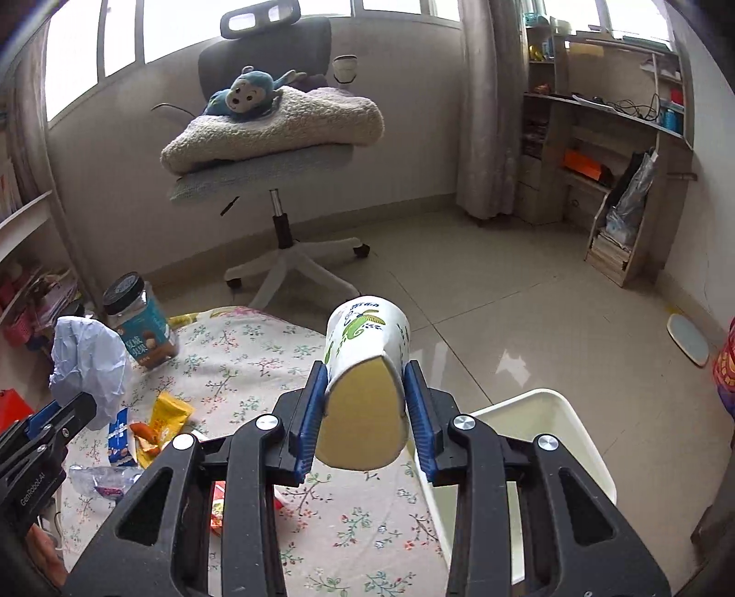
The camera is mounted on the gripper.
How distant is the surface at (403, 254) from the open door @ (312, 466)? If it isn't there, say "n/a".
n/a

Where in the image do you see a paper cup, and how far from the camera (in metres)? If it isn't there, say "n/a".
(367, 367), 0.102 m

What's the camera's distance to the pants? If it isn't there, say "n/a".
n/a

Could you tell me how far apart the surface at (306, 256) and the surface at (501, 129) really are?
Around 1.025 m.

